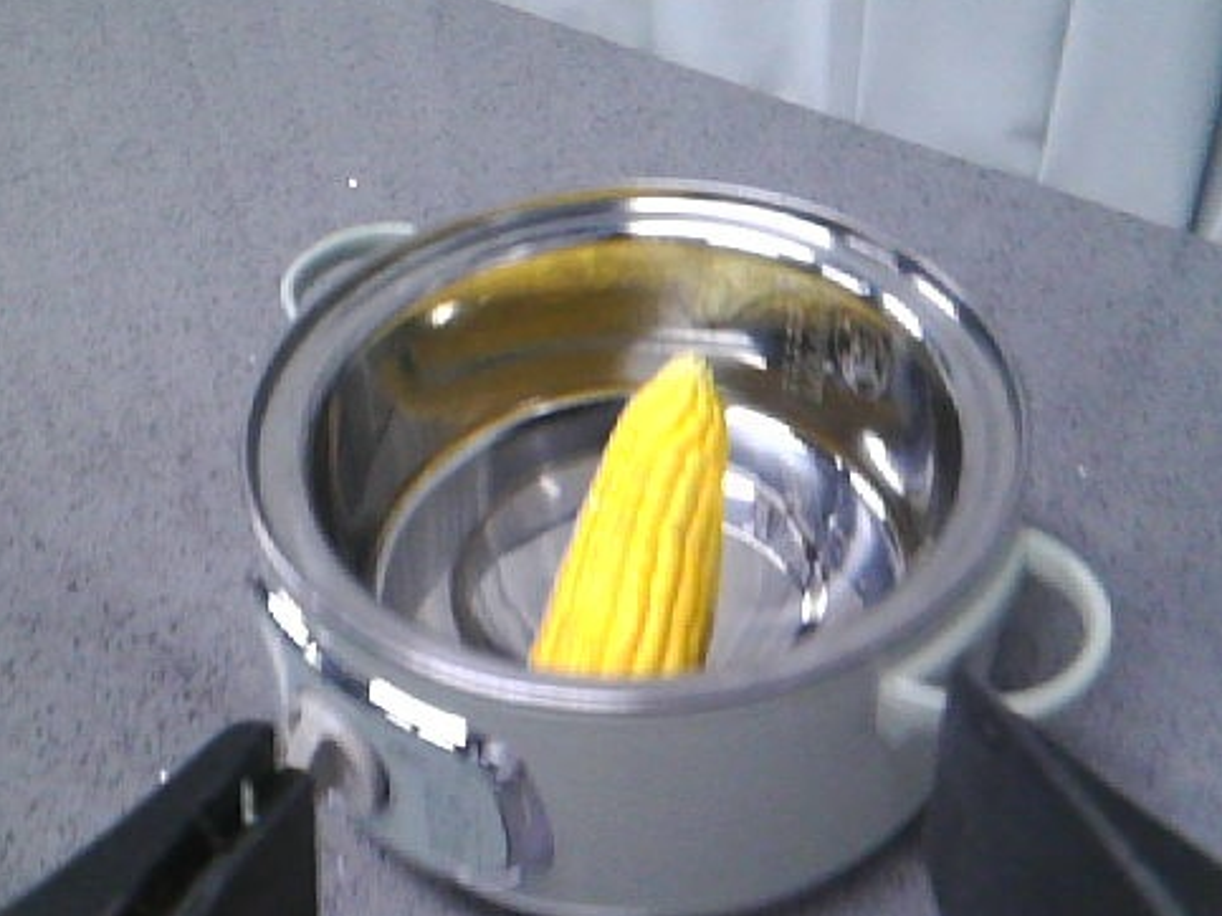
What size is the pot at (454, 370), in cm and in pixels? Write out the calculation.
Actual size ~ 21.3 cm
Opposite edges: (261, 617), (1018, 494)
Apparent size = sqrt((1018 - 261)**2 + (617 - 494)**2) = 767 px
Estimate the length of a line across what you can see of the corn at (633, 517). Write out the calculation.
Actual size ~ 4.7 cm
Opposite edges: (585, 501), (719, 548)
Apparent size = sqrt((719 - 585)**2 + (548 - 501)**2) = 142 px
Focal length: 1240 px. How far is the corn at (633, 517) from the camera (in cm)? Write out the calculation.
Distance from the camera = focal length * actual size / apparent size = 1240 * 4.7 / 142 = 41.0 cm
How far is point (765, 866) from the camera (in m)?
0.36
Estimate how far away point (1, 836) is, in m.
0.44
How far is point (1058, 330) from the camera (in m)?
0.61
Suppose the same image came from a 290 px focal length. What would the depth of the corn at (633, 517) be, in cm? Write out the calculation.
Distance from the camera = focal length * actual size / apparent size = 290 * 4.7 / 142 = 9.6 cm
